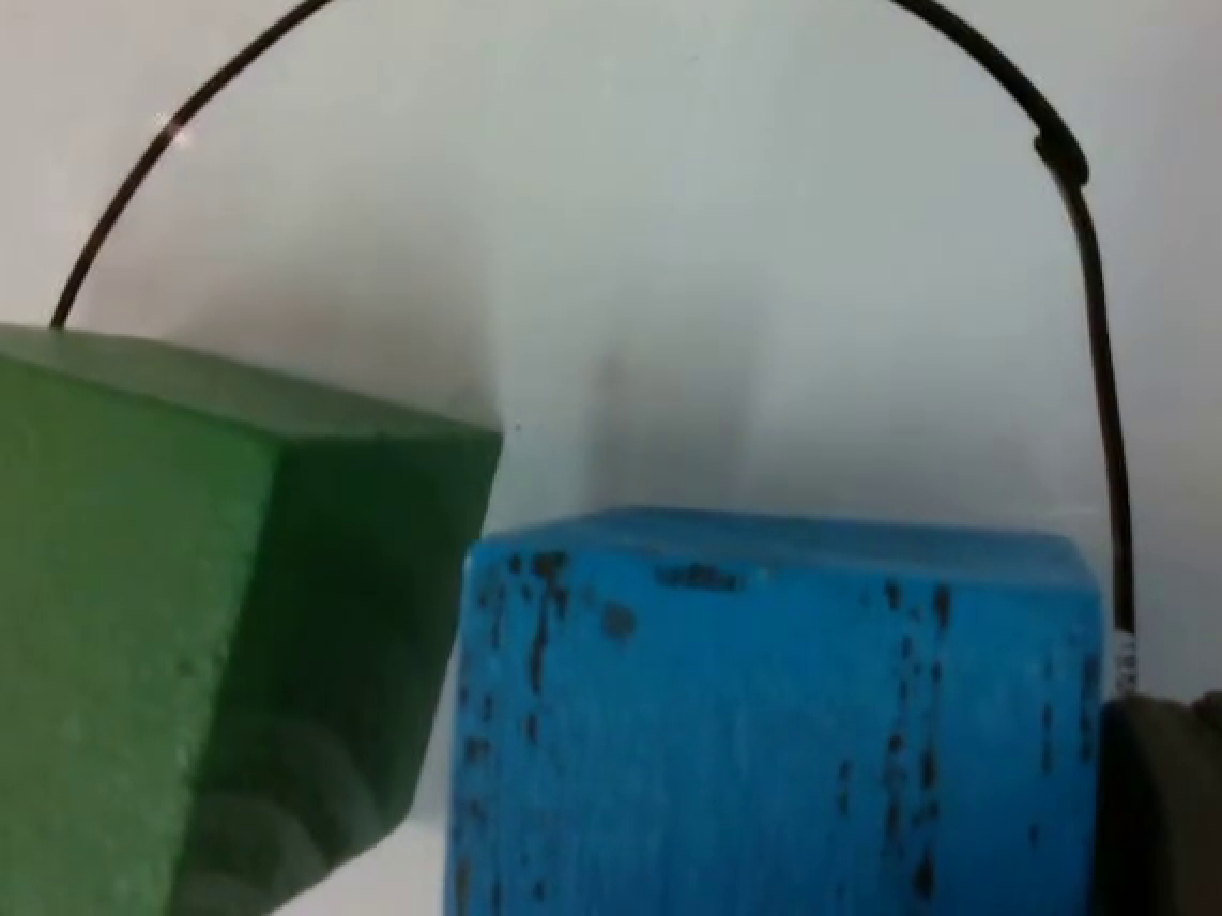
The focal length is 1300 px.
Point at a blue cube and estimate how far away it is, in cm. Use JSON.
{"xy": [782, 711], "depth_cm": 9.8}
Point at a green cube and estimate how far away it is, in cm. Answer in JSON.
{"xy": [204, 619], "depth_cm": 11.1}
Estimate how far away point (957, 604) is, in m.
0.096
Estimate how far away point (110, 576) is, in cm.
11.2
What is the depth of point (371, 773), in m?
0.142
